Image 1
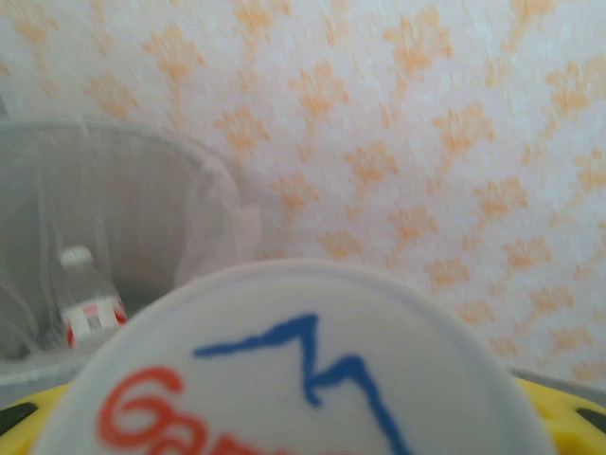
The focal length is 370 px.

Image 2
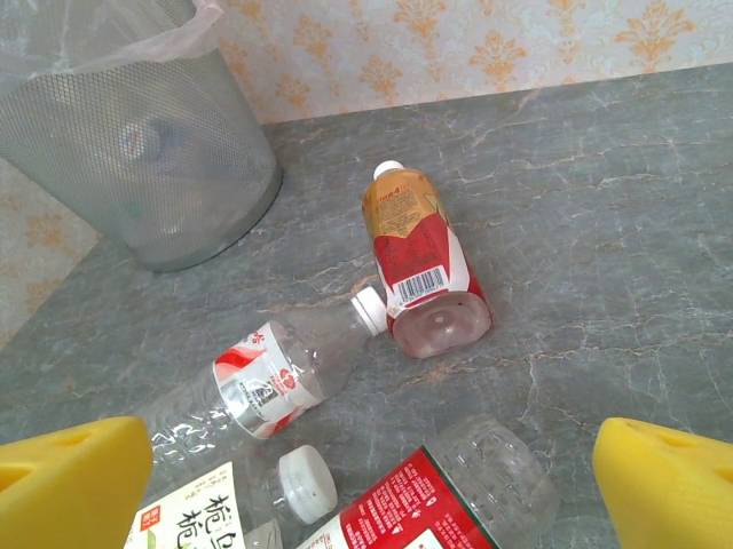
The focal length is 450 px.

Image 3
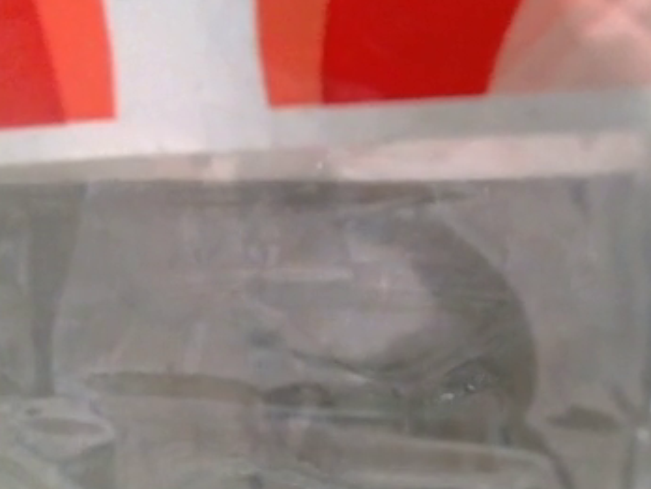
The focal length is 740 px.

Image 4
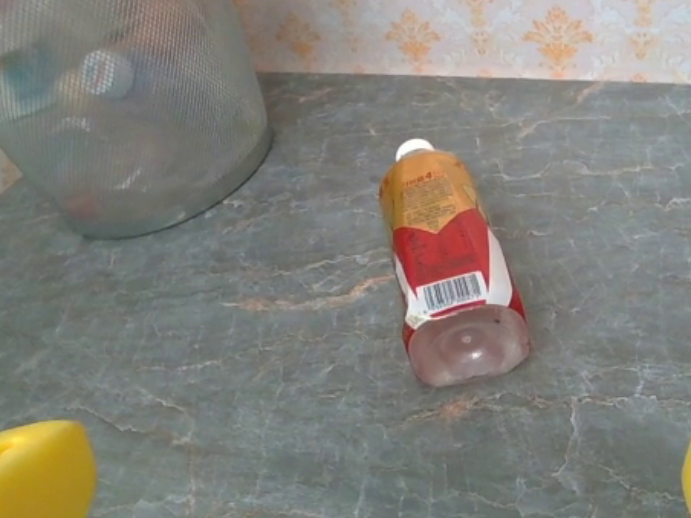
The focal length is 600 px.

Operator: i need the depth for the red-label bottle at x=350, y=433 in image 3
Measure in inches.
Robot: 4.2
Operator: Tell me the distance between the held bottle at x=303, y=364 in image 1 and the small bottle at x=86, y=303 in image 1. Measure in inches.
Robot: 15.8
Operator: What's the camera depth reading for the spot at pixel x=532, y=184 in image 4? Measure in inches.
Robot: 17.0
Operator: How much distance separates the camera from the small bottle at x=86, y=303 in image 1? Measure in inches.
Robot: 15.7
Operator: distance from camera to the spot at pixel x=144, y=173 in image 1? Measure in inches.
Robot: 14.6
